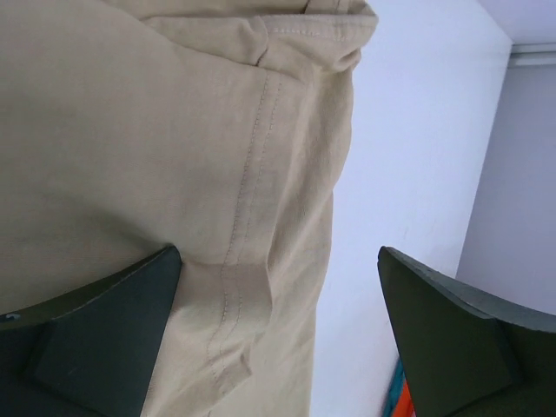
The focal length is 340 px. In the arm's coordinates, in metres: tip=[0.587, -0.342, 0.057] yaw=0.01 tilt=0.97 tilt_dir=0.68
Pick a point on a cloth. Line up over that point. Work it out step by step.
Cloth: pixel (184, 123)
Going straight down, the gripper lands at: (239, 243)
Offset right in the picture ≈ -0.021 m
Offset up in the picture ≈ 0.056 m
Picture right, in the arm's axes = (cos(yaw), sin(yaw)) = (cos(0.01), sin(0.01)) = (1.000, 0.010)
Picture up, in the arm's axes = (-sin(yaw), cos(yaw)) = (-0.010, 1.000)
Move = offset right × picture right + offset up × picture up = -0.021 × (1.000, 0.010) + 0.056 × (-0.010, 1.000) = (-0.022, 0.056) m
Target = tip + move = (0.587, -0.342) + (-0.022, 0.056) = (0.565, -0.286) m
Length of the move = √((-0.022)² + 0.056²) = 0.060 m
Lined up to begin with (within 0.02 m)? 0.060 ≥ 0.02, so no
